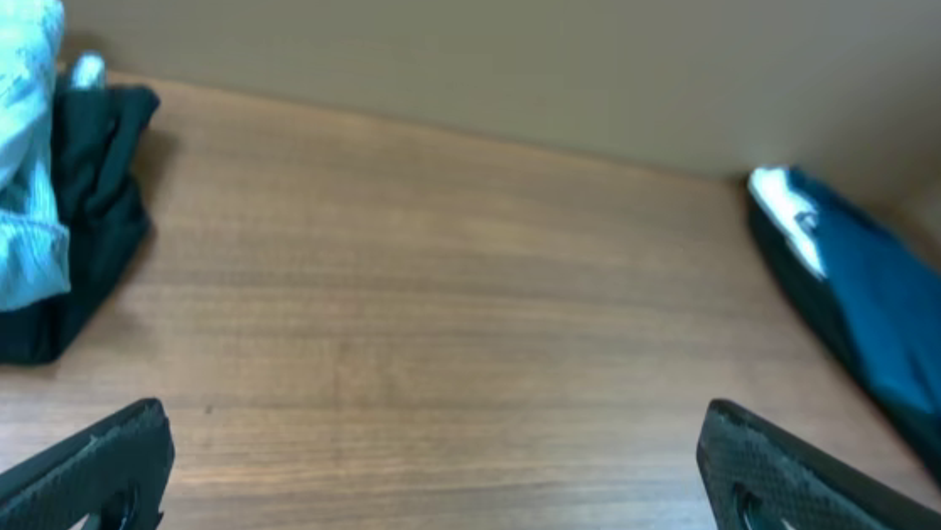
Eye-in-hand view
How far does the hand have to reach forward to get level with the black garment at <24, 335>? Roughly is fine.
17 cm
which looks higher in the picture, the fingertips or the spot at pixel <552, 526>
the fingertips
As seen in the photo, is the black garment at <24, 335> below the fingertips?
no
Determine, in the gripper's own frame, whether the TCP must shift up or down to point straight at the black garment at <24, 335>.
down
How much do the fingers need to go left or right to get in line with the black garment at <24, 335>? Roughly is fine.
22 cm to the left
